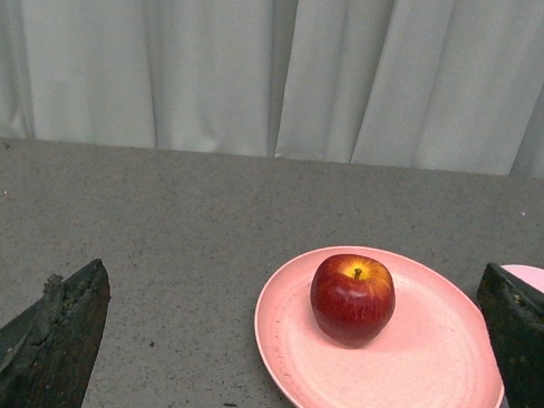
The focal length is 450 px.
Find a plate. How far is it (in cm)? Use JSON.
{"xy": [419, 389], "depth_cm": 39.1}
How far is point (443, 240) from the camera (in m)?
0.587
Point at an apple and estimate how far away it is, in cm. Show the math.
Position in the image: (352, 294)
Edges: (352, 254), (352, 346)
Apparent size = 346 - 254 = 92 px
Actual size ~ 8.4 cm
Depth = focal length * actual size / apparent size = 450 * 8.4 / 92 = 41.1 cm
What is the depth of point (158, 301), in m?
0.470
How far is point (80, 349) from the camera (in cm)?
8.5
